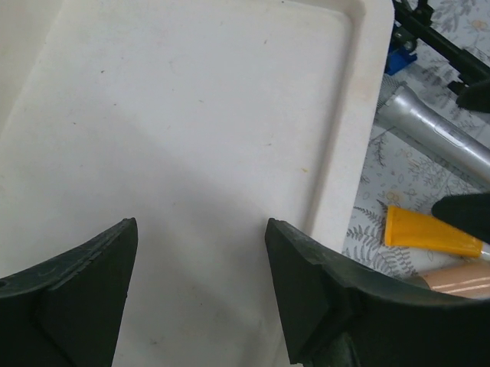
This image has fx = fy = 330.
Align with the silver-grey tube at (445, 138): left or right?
I'd say right.
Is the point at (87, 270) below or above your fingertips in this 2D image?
In the 2D image, the point at (87, 270) is below the fingertips.
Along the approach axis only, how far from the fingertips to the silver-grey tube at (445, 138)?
18.6 centimetres more.
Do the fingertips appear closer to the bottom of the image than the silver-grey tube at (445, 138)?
Yes.
